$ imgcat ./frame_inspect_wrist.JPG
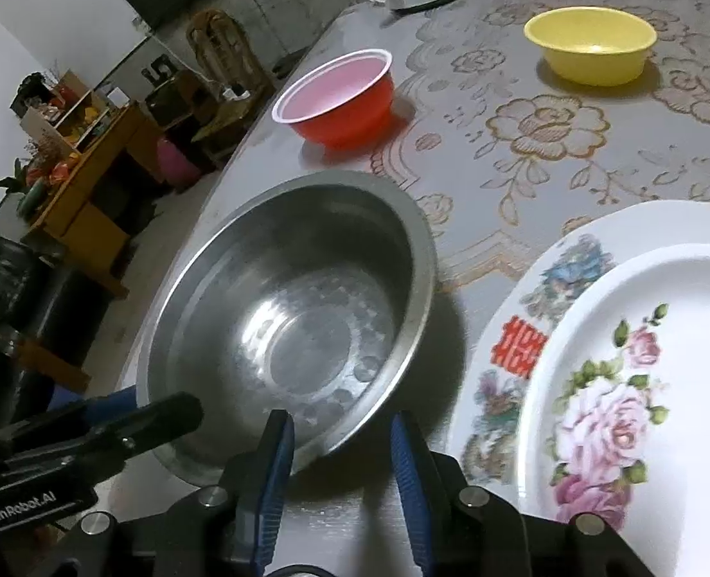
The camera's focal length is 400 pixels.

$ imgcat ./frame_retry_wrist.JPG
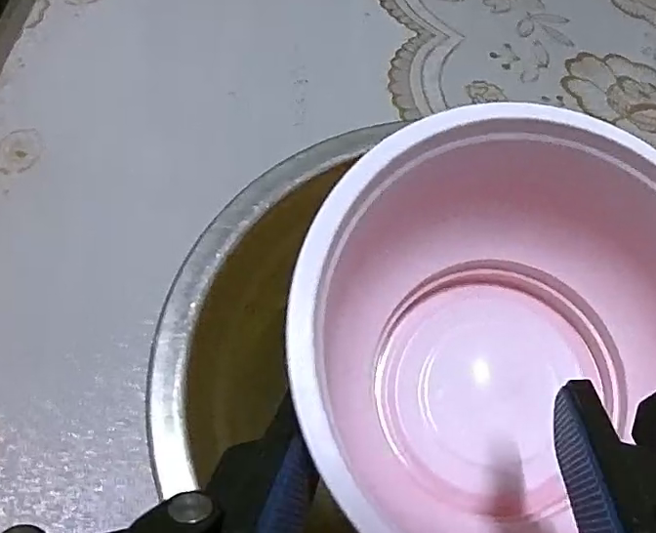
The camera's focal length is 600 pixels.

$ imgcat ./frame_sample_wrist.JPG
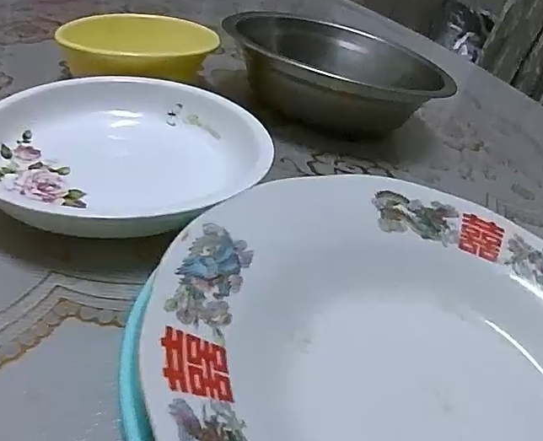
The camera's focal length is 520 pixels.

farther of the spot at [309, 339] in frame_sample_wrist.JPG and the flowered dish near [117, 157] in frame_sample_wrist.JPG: flowered dish near [117, 157] in frame_sample_wrist.JPG
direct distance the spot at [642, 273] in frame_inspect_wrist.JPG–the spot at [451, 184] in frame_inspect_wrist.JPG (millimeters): 148
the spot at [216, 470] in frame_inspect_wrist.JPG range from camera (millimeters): 150
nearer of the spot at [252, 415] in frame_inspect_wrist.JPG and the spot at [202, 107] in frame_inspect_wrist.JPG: spot at [252, 415] in frame_inspect_wrist.JPG
